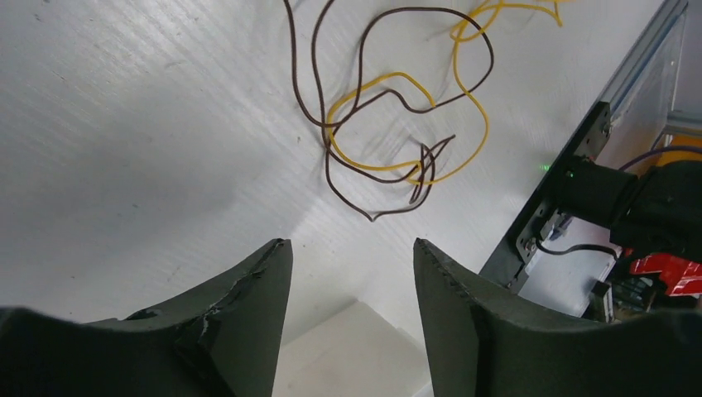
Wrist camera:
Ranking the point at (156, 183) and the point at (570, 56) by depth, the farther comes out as the point at (570, 56).
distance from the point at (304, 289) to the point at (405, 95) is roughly 13.6 cm
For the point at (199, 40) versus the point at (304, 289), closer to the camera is the point at (199, 40).
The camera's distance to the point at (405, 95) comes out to 21.7 cm.
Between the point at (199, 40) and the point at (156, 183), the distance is 6.2 cm.
